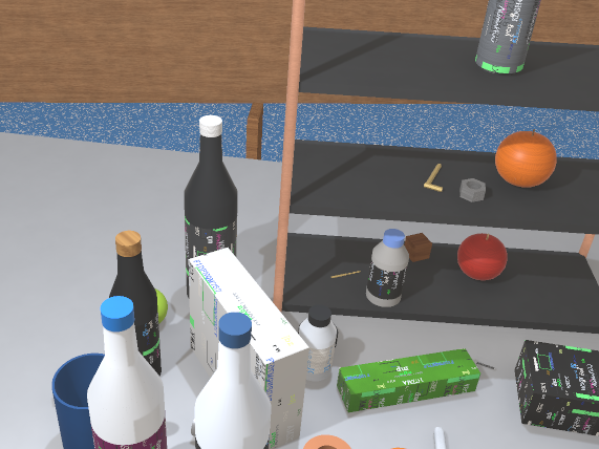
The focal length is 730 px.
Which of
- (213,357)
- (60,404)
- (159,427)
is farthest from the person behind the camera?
(213,357)

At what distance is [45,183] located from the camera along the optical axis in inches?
52.86

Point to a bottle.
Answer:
(127, 404)

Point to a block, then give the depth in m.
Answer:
(418, 247), 1.191 m

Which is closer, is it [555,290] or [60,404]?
[60,404]

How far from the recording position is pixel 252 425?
0.697 meters

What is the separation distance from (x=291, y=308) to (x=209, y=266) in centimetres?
21.9

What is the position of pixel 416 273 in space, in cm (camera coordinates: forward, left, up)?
(118.6, -18.9, -7.8)

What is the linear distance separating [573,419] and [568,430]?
0.023 metres

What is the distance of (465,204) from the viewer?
3.368 ft

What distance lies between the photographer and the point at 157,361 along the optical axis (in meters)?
0.967

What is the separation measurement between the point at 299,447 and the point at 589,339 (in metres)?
0.486

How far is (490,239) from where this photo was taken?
1.154 m

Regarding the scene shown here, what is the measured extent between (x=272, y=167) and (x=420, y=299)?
45.1 cm

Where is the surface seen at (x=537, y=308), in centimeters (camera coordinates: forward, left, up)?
(113.8, -36.4, -12.9)

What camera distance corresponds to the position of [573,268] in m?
1.226

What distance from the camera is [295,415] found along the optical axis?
0.893 m

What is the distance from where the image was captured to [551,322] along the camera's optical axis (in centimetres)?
111.5

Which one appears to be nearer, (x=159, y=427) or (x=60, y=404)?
(x=159, y=427)
